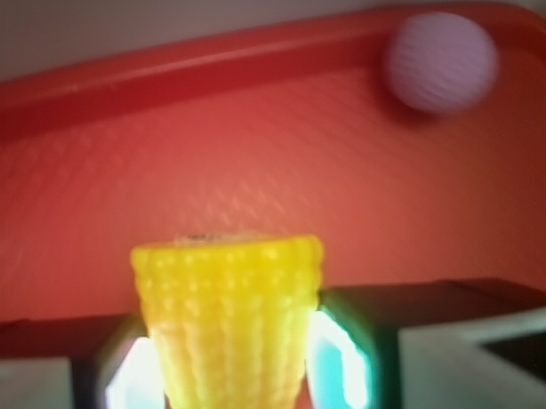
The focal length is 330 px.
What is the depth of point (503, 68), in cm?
16.1
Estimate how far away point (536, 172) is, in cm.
15.7
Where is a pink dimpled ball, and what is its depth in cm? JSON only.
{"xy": [439, 62], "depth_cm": 12.1}
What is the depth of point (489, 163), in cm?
15.4
